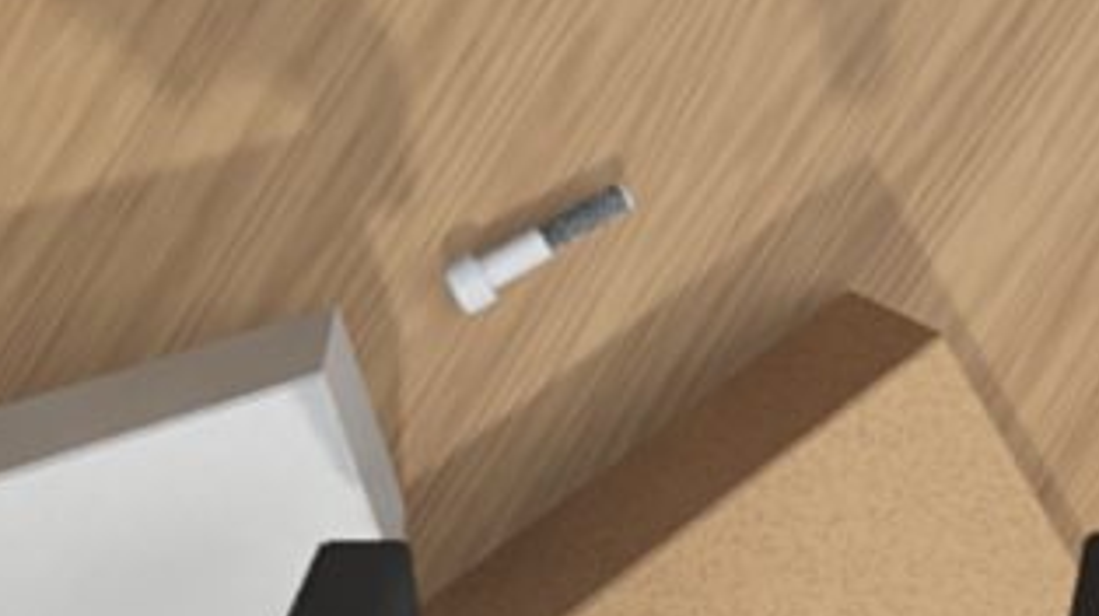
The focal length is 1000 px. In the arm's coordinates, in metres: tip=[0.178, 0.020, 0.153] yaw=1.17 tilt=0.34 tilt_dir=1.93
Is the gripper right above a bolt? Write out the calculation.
Bolt: pixel (530, 246)
Going straight down, the gripper lands at: (606, 398)
Gap right in the picture ≈ -0.014 m
Gap up in the picture ≈ 0.030 m
Picture right, in the arm's axes = (cos(yaw), sin(yaw)) = (cos(1.17), sin(1.17)) = (0.390, 0.921)
Picture up, in the arm's axes = (-sin(yaw), cos(yaw)) = (-0.921, 0.390)
Move = gap right · picture right + gap up · picture up = -0.014 · (0.390, 0.921) + 0.030 · (-0.921, 0.390) = (-0.033, -0.001) m
Target = tip + move = (0.178, 0.020) + (-0.033, -0.001) = (0.145, 0.019) m
Length of the move = √((-0.033)² + (-0.001)²) = 0.033 m
Lined up (within 0.02 m)? 0.033 ≥ 0.02, so no
